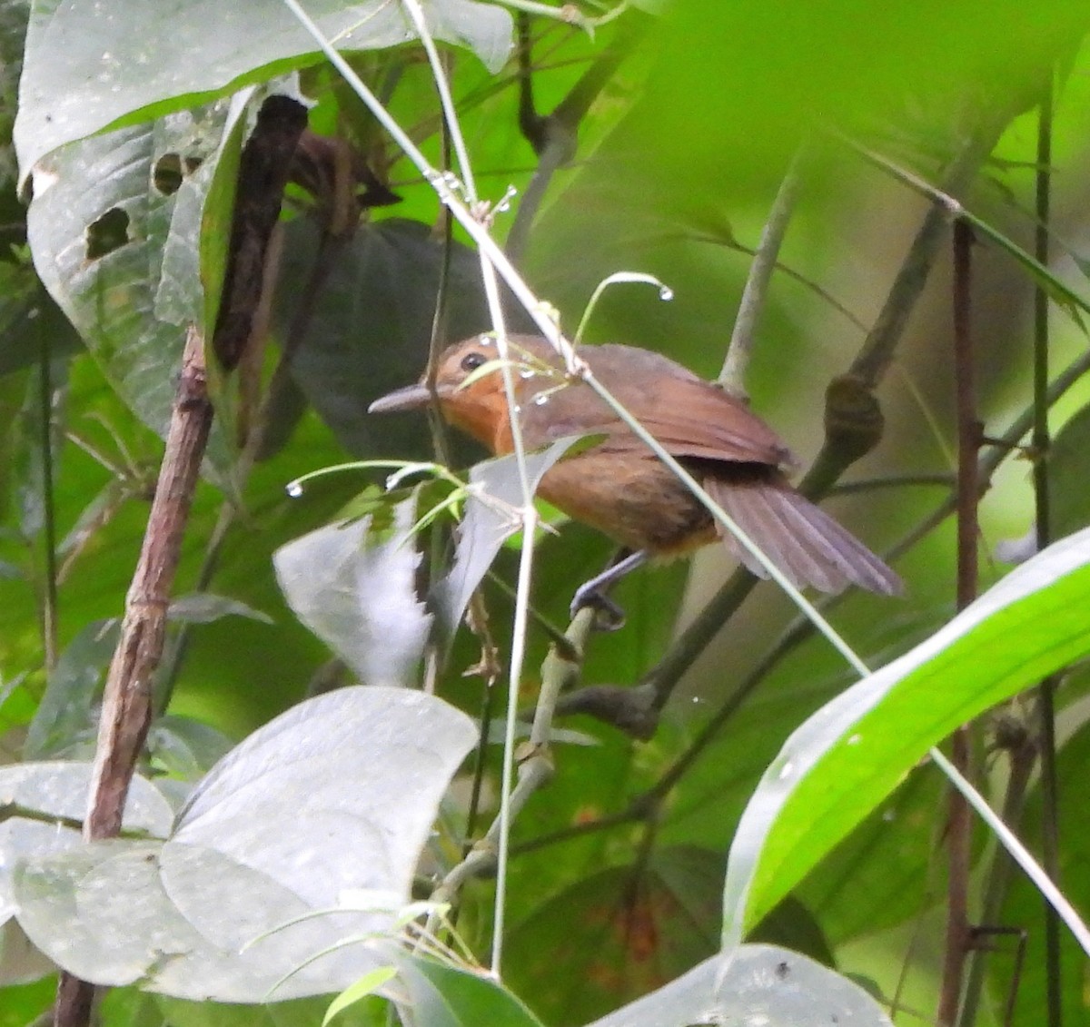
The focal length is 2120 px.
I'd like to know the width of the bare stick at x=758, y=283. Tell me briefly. Around 0.7 centimetres, I'd say.
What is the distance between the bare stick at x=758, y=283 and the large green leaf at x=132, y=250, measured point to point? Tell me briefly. roughly 20.3 centimetres
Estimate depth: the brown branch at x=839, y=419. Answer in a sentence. Its depth is about 61.5 centimetres.
